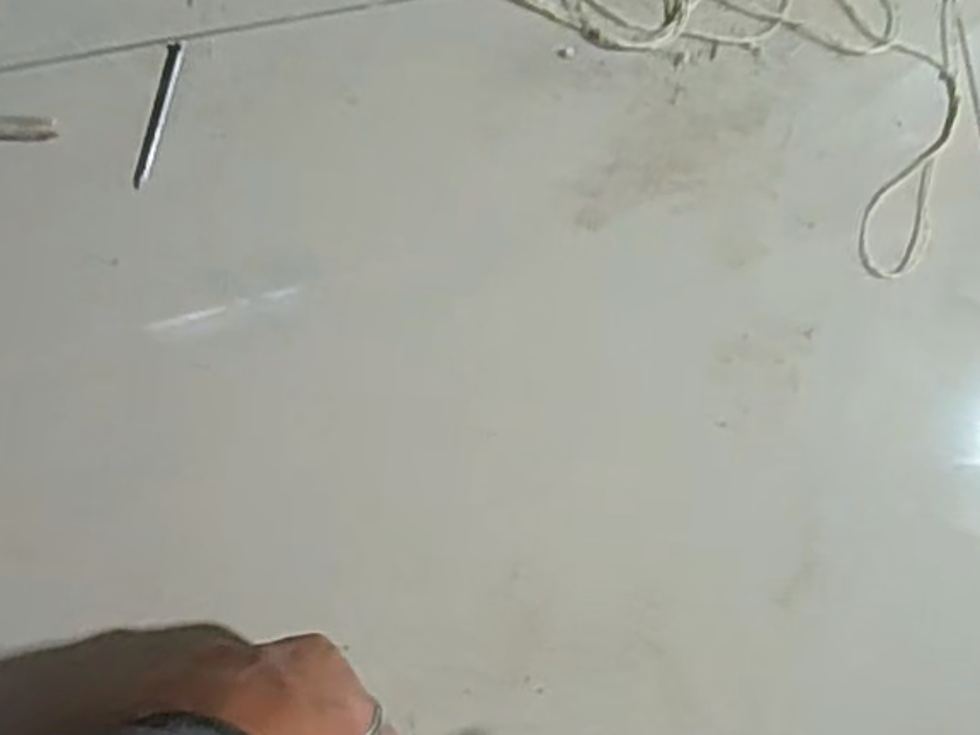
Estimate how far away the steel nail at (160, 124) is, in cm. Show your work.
Edge pixels: (179, 41), (139, 189)
Real span ≈ 5.0 cm
Span in pixels = √((179 − 139)² + (189 − 41)²) = 153 px
Focal length ≈ 990 px
Distance = focal length × real span / span in pixels = 990 × 5.0 / 153 = 32.4 cm
